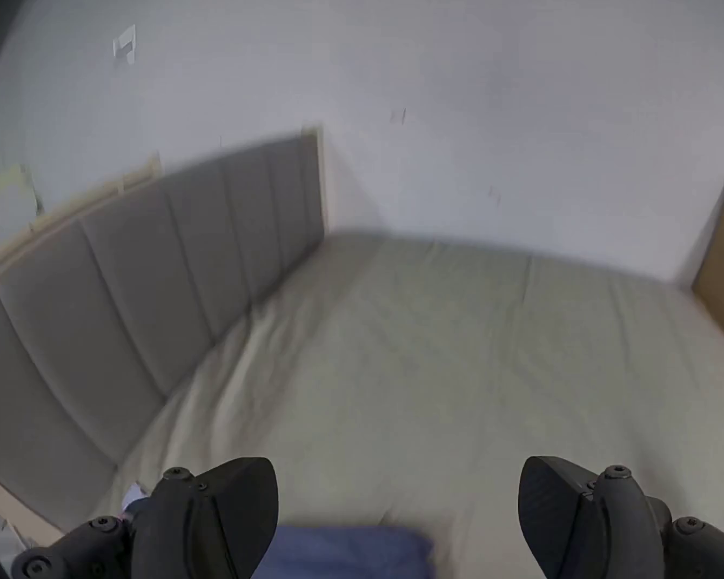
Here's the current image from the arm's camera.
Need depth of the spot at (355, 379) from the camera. 52.5 cm
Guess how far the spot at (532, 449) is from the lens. 37.2 cm
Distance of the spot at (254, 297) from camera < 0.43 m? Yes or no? No
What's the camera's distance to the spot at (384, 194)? 104.6 cm
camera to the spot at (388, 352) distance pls 58.1 cm
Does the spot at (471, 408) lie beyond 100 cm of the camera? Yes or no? No
